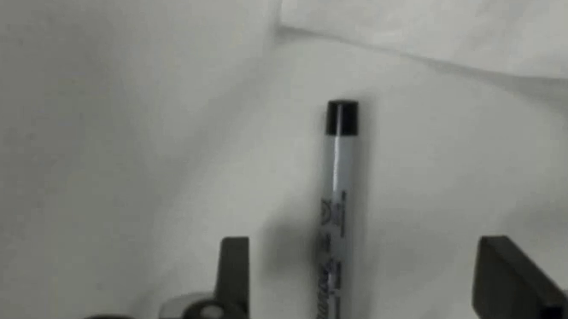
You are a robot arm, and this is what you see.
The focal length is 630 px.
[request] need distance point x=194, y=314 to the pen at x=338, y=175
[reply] 7.2cm
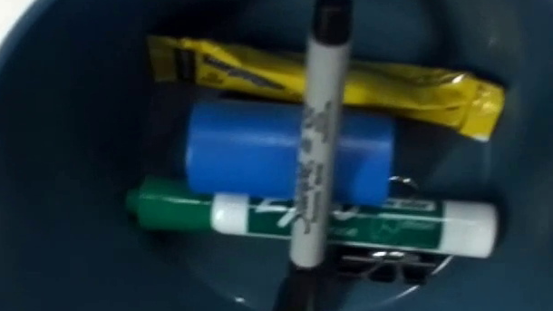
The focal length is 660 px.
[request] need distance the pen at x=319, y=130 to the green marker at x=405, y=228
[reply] 5.1cm
